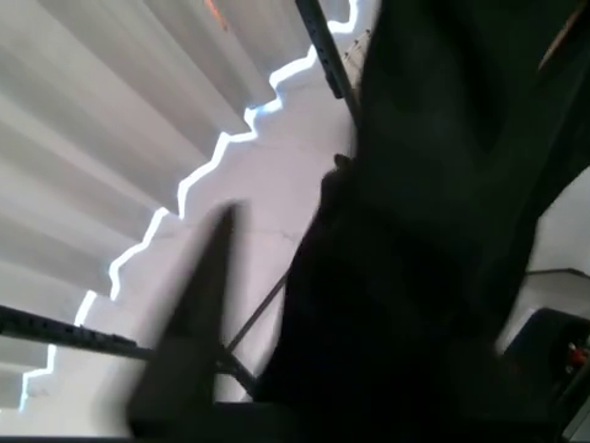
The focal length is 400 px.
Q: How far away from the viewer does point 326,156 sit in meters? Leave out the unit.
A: 1.35
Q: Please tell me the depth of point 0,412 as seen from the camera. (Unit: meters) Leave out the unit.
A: 1.38
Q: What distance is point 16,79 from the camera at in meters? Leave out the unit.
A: 0.93
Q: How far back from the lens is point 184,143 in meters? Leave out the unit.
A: 1.37
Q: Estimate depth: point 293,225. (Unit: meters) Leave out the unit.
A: 1.30
